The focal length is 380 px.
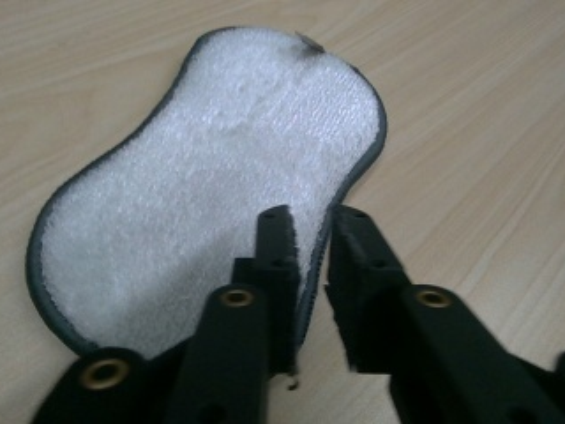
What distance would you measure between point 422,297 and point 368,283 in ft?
0.034

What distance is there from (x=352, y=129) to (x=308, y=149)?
0.079ft

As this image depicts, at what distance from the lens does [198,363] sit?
5.5 centimetres

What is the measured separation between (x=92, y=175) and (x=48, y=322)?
0.185ft

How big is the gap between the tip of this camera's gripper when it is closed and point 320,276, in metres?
0.039

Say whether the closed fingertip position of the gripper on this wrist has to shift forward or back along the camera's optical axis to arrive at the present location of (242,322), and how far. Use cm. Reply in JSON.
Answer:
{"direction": "back", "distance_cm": 5.0}

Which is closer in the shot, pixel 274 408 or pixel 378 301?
pixel 378 301

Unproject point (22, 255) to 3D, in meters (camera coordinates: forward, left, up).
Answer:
(0.135, 0.093, -0.015)

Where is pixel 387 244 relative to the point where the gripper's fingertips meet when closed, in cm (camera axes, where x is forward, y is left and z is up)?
(-2.9, -1.5, 0.0)

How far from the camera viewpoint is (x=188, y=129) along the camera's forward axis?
0.164m

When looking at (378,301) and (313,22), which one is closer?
(378,301)

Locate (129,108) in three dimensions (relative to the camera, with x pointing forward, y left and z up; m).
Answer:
(0.172, 0.069, 0.047)

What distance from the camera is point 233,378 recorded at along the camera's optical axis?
52 millimetres

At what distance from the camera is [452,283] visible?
16.3 centimetres

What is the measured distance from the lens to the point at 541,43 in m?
0.259

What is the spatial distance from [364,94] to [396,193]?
5.0 centimetres

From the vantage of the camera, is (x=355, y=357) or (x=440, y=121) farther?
(x=440, y=121)

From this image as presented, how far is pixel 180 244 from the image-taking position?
0.474ft

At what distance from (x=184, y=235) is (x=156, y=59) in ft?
0.320

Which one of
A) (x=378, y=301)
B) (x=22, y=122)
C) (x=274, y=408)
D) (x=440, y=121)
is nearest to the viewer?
(x=378, y=301)

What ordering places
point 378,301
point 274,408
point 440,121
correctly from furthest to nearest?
point 440,121 → point 274,408 → point 378,301

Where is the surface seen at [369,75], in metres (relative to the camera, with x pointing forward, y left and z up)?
(0.212, -0.048, 0.076)

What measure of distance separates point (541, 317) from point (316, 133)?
124 mm

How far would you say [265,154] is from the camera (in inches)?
6.47

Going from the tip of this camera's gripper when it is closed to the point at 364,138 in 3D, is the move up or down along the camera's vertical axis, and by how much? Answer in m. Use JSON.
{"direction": "up", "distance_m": 0.041}

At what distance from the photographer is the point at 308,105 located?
176mm

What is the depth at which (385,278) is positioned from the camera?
75 mm
